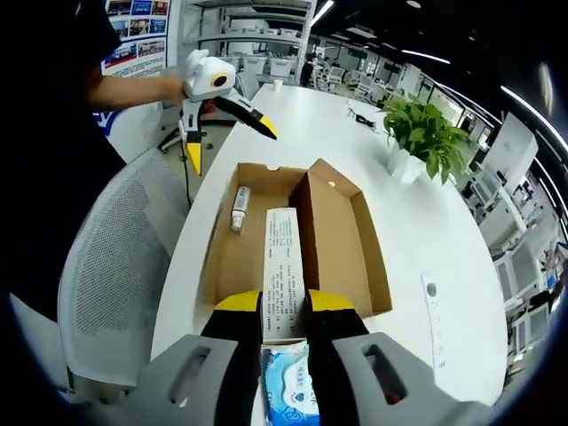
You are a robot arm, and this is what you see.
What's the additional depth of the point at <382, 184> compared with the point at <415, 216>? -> Close to 0.076 m.
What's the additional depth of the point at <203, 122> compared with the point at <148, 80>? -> Close to 2.031 m.
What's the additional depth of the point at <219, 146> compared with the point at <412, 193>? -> Close to 1.297 m.
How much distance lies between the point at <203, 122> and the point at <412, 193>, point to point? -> 2.613 m or so.
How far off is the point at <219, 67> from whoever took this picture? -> Maybe 0.208 m.
